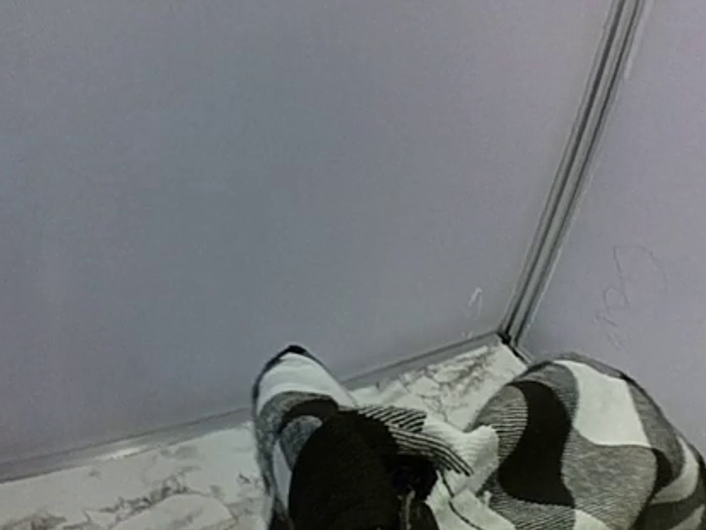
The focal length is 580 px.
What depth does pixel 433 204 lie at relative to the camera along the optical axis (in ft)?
2.243

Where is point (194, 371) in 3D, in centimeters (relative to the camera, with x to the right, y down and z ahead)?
(-18.2, 12.2, 63.6)

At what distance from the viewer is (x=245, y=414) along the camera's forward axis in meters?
0.699

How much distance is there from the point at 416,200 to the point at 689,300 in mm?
381

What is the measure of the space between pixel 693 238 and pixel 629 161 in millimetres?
137

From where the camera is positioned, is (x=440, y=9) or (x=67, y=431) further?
(x=67, y=431)

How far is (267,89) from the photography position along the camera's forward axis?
0.494m

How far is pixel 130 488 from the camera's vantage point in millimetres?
578

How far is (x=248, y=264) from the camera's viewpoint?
59.3 centimetres

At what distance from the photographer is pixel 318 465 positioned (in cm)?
9.2

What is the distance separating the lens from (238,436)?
66.9cm

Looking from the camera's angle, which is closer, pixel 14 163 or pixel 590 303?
pixel 14 163

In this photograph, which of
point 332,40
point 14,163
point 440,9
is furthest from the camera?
point 440,9

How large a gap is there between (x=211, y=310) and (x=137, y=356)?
3.75 inches

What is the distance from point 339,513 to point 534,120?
68.6 centimetres

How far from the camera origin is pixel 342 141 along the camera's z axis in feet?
1.860

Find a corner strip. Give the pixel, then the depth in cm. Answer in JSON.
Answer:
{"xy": [587, 132], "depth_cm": 73.3}

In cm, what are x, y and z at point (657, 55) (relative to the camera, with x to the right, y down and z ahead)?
(38.8, -26.5, 63.2)

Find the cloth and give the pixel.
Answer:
(568, 472)
